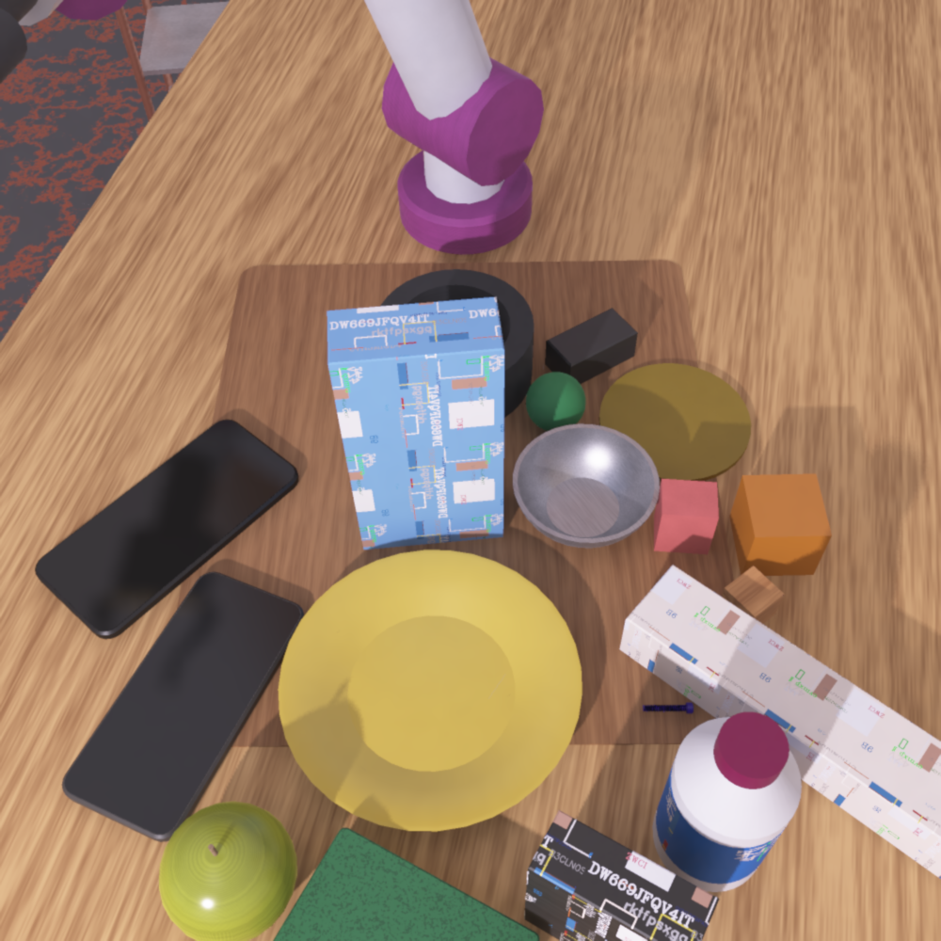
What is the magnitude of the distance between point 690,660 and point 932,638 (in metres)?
0.158

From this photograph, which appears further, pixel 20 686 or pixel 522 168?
pixel 522 168

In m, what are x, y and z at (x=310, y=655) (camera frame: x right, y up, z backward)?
(-0.091, -0.105, -0.601)

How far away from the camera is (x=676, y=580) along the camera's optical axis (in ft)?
1.962

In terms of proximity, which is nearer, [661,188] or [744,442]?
[744,442]

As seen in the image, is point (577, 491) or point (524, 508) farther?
point (577, 491)

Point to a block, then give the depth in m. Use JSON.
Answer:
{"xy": [592, 346], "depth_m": 0.721}

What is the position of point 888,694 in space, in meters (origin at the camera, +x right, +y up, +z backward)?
(0.236, -0.127, -0.596)

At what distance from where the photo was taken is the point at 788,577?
2.108 ft

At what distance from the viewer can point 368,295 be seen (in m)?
0.793

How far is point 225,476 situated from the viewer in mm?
685

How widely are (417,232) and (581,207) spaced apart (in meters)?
0.137

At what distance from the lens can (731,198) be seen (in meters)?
0.852

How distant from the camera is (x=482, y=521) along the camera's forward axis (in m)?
0.646

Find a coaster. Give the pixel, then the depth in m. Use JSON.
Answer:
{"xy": [679, 420], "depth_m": 0.710}

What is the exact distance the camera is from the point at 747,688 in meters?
0.558

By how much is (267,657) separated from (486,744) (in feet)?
0.446

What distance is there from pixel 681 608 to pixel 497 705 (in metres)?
0.116

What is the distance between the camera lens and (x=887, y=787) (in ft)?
1.724
